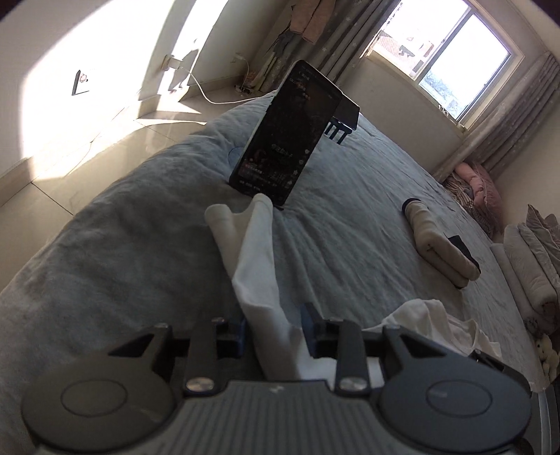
**Depth reading at the point at (305, 69)?**
23.6 centimetres

**depth from camera for the point at (327, 300)**
23.6 centimetres

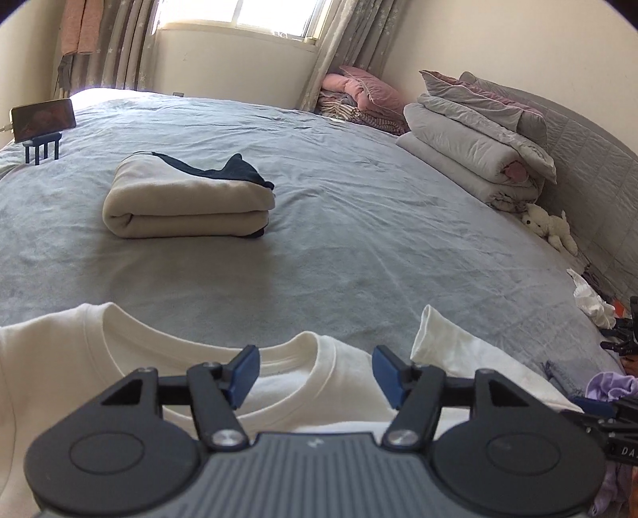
**Depth reading at the point at (388, 238)?**
43.6 centimetres

**depth from camera for the point at (537, 258)**
69.0 centimetres

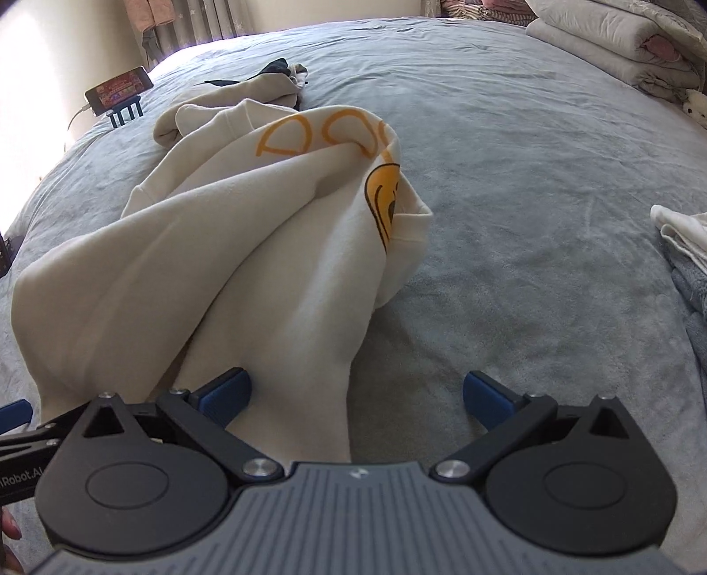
**Depth reading at the point at (254, 124)?**
17.2 centimetres

**depth from camera for the point at (340, 309)**
11.0 centimetres

